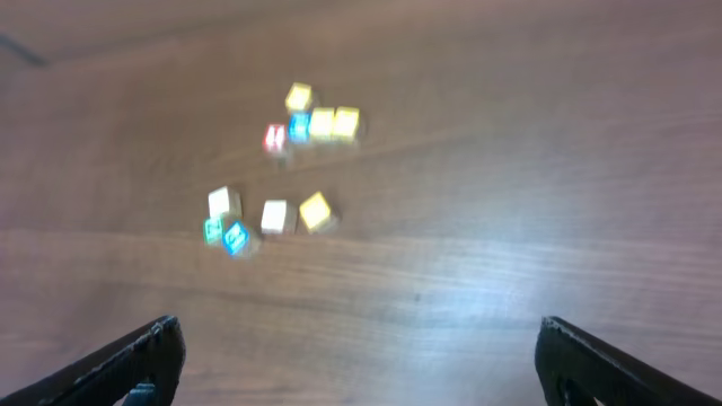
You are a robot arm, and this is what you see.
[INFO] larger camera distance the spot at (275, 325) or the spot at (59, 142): the spot at (59, 142)
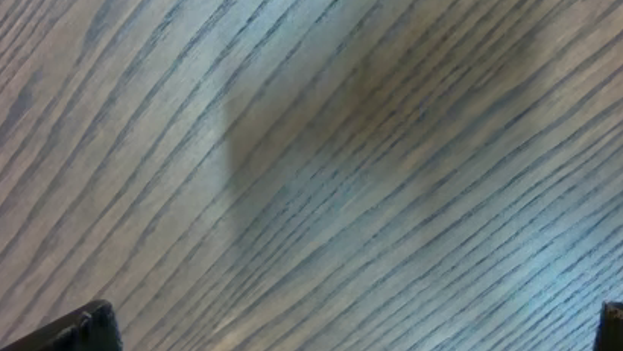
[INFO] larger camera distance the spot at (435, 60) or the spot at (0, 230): the spot at (0, 230)
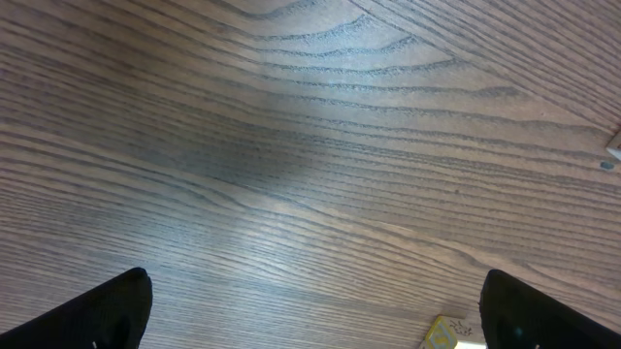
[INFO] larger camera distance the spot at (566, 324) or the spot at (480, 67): the spot at (480, 67)
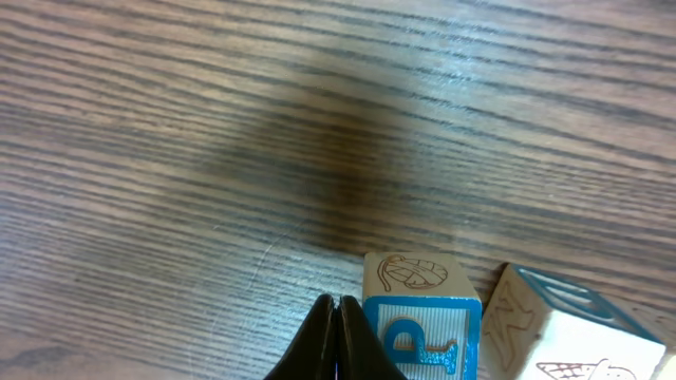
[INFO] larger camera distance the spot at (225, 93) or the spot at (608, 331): the spot at (225, 93)
